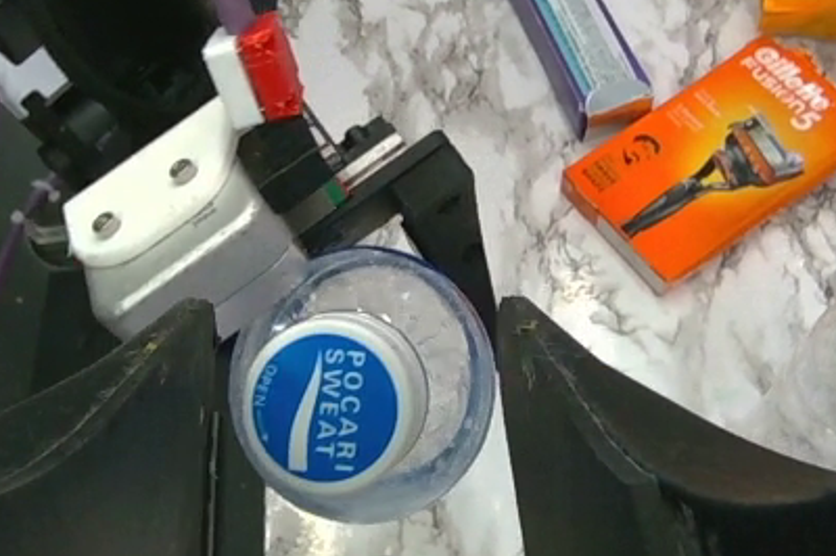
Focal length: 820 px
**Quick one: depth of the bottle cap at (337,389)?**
5.2 in

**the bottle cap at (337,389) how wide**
1.2 in

